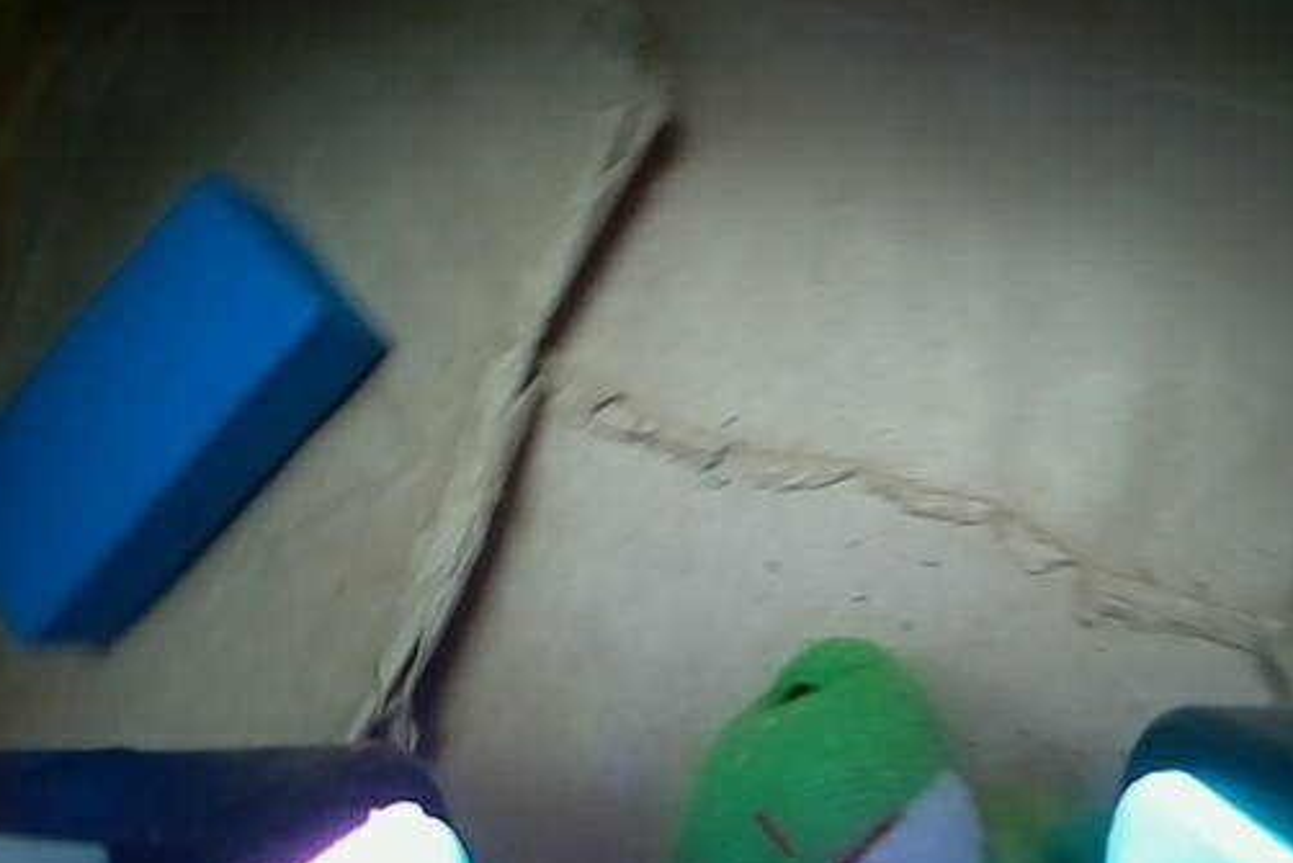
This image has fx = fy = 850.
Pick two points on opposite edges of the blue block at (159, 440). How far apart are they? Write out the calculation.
True size ≈ 3.4 cm
Edges: (57, 345), (236, 512)
Apparent size = √((236 − 57)² + (512 − 345)²) = 245 px
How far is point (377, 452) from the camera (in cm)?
11.5
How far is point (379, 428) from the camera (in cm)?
11.6
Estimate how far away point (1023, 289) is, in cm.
10.9
